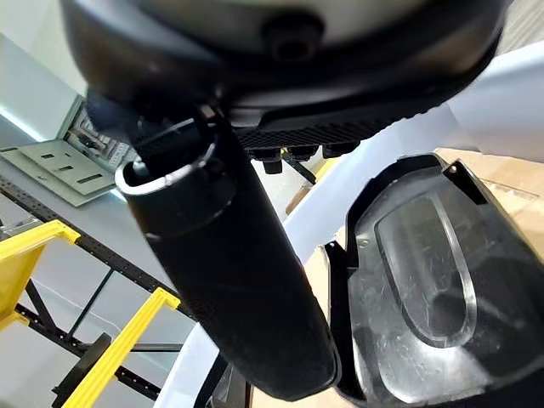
Depth-wise, which is further back, the spot at pixel column 490, row 311 or the spot at pixel column 238, row 320? Reply in plain English.
Farther: the spot at pixel column 490, row 311

Give the depth of the spot at pixel column 272, row 232 relative to the camera. Reply in plain English.
Somewhere near 63 millimetres.

what's the gap in depth from the spot at pixel column 242, row 280 to the spot at pixel column 491, row 244
Reply in plain English.
89 millimetres.

